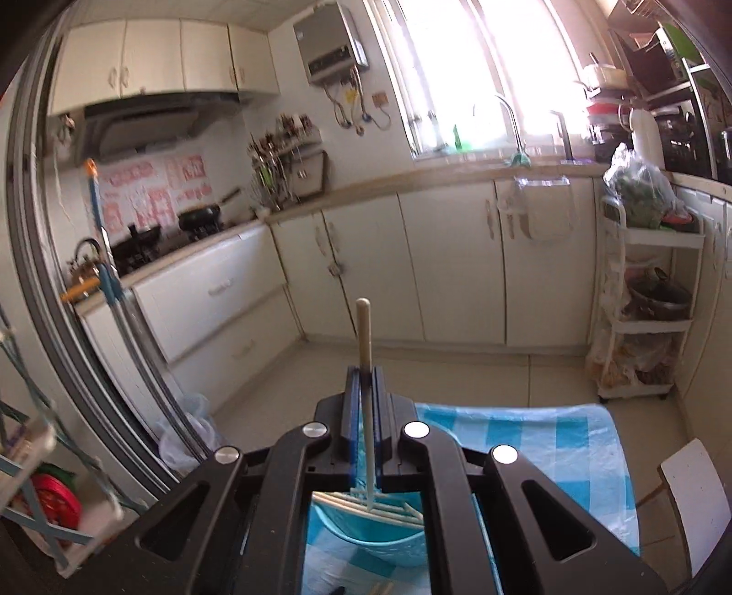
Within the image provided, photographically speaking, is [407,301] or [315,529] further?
[407,301]

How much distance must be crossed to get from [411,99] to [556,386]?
160.9 centimetres

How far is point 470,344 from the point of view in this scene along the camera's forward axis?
1.171 meters

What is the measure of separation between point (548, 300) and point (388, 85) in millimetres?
1395

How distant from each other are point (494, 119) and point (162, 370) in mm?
1955

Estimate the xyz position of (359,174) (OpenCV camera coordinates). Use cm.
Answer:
(-4.0, -79.6, 157.0)

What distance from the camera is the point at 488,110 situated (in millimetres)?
1118

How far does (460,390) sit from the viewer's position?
3.401 ft

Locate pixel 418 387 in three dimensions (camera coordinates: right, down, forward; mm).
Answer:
(215, 334, 1112)

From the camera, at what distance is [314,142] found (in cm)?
154.4

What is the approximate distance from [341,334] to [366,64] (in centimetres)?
156.8

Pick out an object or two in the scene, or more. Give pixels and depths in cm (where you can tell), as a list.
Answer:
- window [480, 69]
- basket [366, 545]
- pan [201, 218]: 125.2 cm

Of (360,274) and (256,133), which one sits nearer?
(360,274)

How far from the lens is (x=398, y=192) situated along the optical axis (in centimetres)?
100.8

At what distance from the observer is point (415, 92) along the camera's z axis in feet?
4.074

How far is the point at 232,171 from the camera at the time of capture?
1.705 metres

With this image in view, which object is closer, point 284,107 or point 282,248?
point 282,248

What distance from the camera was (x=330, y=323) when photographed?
150.4 cm
